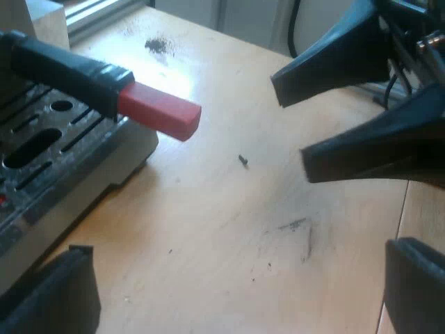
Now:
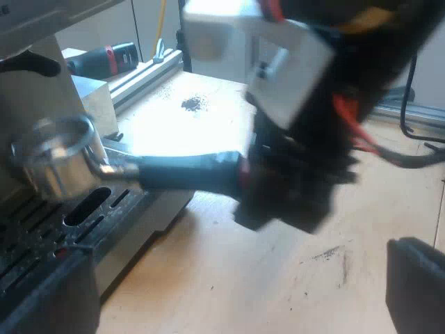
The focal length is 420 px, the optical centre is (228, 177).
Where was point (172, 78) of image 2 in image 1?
[137, 13]
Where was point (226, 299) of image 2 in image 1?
[185, 265]
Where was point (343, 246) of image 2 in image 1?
[310, 219]
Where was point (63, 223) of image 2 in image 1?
[3, 164]
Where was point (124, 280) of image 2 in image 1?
[71, 235]
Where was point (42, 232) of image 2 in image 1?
out of view
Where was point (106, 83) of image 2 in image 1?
[62, 7]
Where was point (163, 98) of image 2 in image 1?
[124, 34]
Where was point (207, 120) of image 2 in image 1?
[174, 66]
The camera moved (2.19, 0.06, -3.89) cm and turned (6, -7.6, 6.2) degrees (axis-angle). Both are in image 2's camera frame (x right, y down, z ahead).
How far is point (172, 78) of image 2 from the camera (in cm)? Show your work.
In image 1: (137, 13)
Lens distortion: small
Corrected for the turn = (137, 13) rotated by (-6, 7.6, -6.2) degrees = (182, 72)
Parallax in x = 182 - 172 = 10 px
Pixels from centre = 182 - 228 = -46 px
Depth = (focal length × move right - pixels from centre × move ahead) / parallax = (420 × 2.19 - (-46) × (-3.89)) / 10 = (919.8 - 178.94) / 10 = 740.86 / 10 = 74.1 cm
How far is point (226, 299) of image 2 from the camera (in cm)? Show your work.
In image 1: (185, 265)
Lens distortion: small
Corrected for the turn = (185, 265) rotated by (-6, 7.6, -6.2) degrees = (253, 313)
Parallax in x = 253 - 226 = 27 px
Pixels from centre = 253 - 228 = 25 px
Depth = (focal length × move right - pixels from centre × move ahead) / parallax = (420 × 2.19 - 25 × (-3.89)) / 27 = (919.8 - (-97.25)) / 27 = 1017.05 / 27 = 37.7 cm
